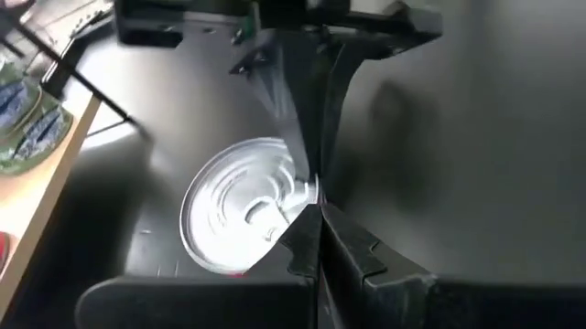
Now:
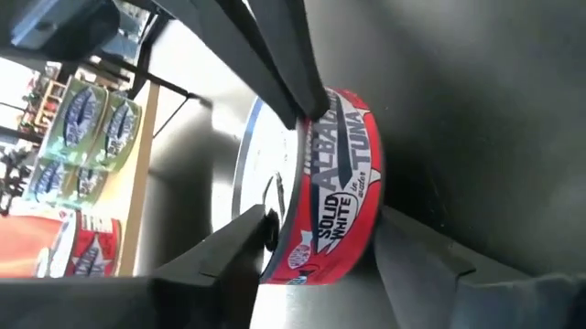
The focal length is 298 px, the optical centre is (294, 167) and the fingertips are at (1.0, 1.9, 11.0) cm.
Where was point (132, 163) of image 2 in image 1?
[43, 173]
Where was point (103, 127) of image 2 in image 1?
[23, 126]
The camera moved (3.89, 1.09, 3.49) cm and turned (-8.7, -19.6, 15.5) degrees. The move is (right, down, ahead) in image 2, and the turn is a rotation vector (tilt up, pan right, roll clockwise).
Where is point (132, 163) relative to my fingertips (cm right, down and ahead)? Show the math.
Same point in image 1: (43, 173)
Lens distortion: small
With the camera's turn undone = (43, 173) rotated by (8.7, 19.6, -15.5) degrees = (185, 173)
Disparity in x = 185 − 132 = 53 px
Pixels from centre = 185 − 294 = -109 px
Depth = (focal length × move right − pixels from centre × move ahead) ÷ disparity = (298 × 3.89 − (-109) × 3.49) ÷ 53 = (1159.22 − (-380.41)) ÷ 53 = 1539.63 ÷ 53 = 29.0 cm
Right of the camera ≈ -15.9 cm
Down from the camera ≈ -0.5 cm
From the fingertips = (right, down, depth) − fingertips = (-15.9, -0.5, 29.0) − (1.0, 1.9, 11.0) = (-16.9, -2.4, 18.0) cm
Between the fingers? no
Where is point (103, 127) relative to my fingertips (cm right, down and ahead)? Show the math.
Same point in image 1: (23, 126)
Lens distortion: small
With the camera's turn undone = (23, 126) rotated by (8.7, 19.6, -15.5) degrees = (160, 141)
Disparity in x = 160 − 103 = 57 px
Pixels from centre = 160 − 294 = -134 px
Depth = (focal length × move right − pixels from centre × move ahead) ÷ disparity = (298 × 3.89 − (-134) × 3.49) ÷ 57 = (1159.22 − (-467.66)) ÷ 57 = 1626.88 ÷ 57 = 28.5 cm
Right of the camera ≈ -18.5 cm
Down from the camera ≈ -3.9 cm
From the fingertips = (right, down, depth) − fingertips = (-18.5, -3.9, 28.5) − (1.0, 1.9, 11.0) = (-19.5, -5.8, 17.5) cm
Between the fingers? no
